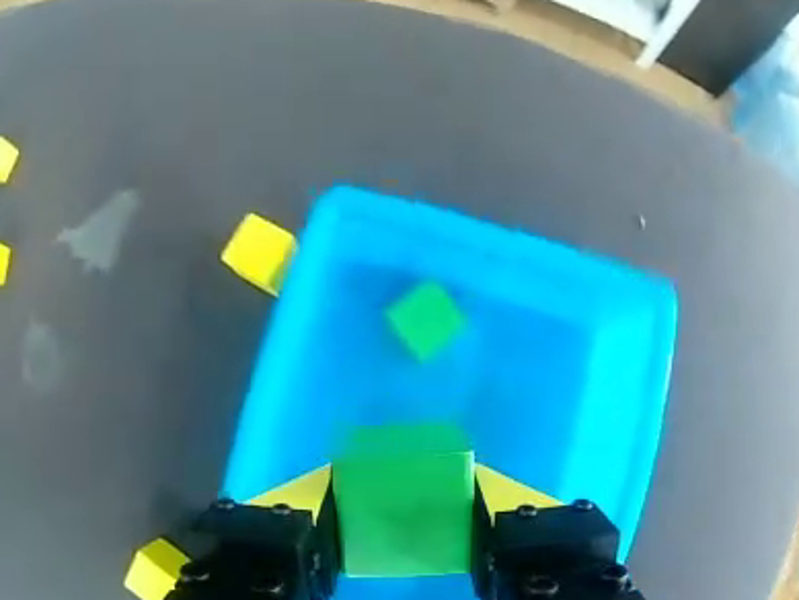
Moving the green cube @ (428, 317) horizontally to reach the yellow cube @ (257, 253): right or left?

left

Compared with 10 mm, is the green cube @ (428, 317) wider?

yes

